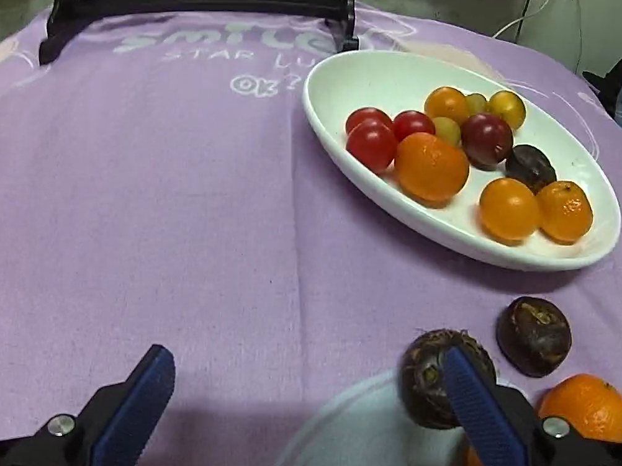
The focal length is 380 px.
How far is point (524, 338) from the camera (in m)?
0.153
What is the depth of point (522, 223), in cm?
18.9
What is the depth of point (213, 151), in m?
0.225
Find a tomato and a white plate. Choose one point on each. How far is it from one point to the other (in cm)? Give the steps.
Tomato: at (370, 143), depth ≈ 20.2 cm
White plate: at (392, 81), depth ≈ 30.8 cm
Difference across the image ≈ 9.5 cm
Depth difference = 30.8 - 20.2 = 10.6 cm
Total distance = √(difference across the image² + depth difference²) = √(9.5² + 10.6²) = 14.2 cm
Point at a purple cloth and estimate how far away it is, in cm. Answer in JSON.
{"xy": [108, 201], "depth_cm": 18.8}
